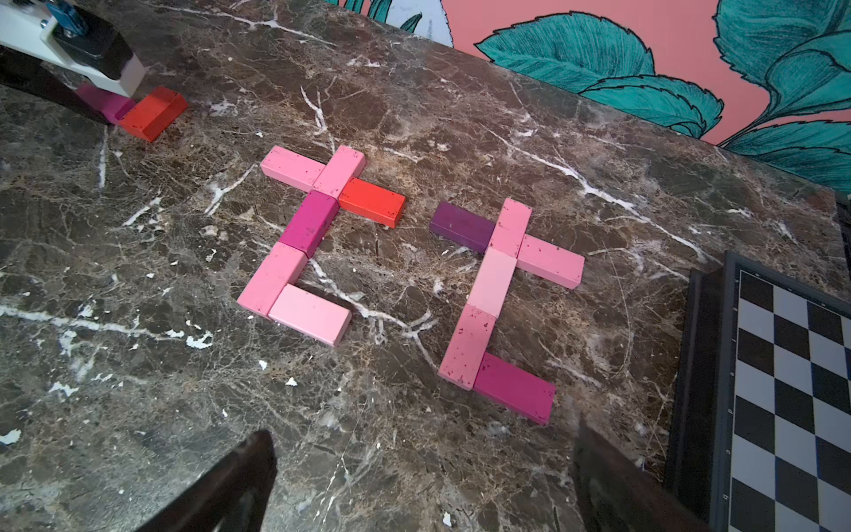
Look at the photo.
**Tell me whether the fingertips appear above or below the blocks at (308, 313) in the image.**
In the image, the fingertips are below the blocks at (308, 313).

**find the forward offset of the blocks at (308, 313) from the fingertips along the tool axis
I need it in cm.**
14.4 cm forward.

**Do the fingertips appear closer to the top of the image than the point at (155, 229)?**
No.

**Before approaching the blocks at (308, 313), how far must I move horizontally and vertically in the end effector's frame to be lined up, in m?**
Go 0.096 m left and 0.051 m down.

